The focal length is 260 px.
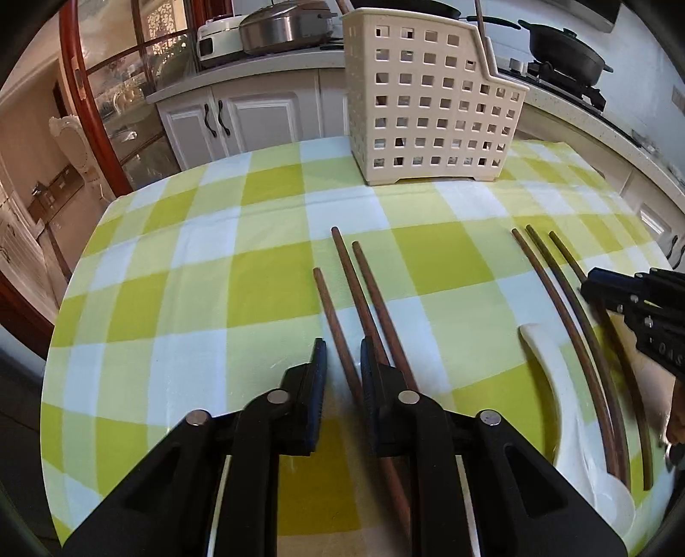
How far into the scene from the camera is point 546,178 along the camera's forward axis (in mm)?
236

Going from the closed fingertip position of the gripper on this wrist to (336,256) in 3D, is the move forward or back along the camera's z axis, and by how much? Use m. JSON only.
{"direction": "forward", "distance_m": 0.037}

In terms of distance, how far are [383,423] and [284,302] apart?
0.097 m

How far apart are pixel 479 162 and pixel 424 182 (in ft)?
0.197

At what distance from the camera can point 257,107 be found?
578mm

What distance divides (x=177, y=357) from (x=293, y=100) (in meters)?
0.635

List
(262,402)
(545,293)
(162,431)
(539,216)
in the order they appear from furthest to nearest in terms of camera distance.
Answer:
(539,216), (545,293), (162,431), (262,402)

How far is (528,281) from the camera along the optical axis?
0.150m

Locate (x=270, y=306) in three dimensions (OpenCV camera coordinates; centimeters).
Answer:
(-4.3, 1.4, 14.8)

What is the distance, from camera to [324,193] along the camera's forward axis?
8.21 inches

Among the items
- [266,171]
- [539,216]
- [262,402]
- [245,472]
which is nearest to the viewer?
[245,472]

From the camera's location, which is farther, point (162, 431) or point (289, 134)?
point (289, 134)

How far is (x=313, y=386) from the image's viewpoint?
8.5 centimetres

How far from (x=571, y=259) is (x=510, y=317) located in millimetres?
99

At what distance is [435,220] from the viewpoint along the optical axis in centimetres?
18.6

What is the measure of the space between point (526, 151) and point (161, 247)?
0.459 metres

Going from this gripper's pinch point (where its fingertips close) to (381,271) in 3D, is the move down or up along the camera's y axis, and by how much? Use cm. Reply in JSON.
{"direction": "up", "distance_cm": 4.2}

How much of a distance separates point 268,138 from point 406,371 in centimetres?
74.8

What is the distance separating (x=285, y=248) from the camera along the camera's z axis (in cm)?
17.4

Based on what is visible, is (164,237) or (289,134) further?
(289,134)

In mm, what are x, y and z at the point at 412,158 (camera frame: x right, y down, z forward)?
(55, -101, 194)

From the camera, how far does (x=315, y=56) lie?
1.300 ft

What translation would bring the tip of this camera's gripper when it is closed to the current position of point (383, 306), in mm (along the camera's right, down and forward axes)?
(22, -22, 14)

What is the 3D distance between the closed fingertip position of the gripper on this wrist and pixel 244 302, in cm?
6.7

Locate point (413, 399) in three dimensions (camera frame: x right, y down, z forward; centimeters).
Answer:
(2.1, 3.6, 7.4)

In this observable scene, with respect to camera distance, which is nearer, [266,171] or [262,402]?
[262,402]

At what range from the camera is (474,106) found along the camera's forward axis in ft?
0.505
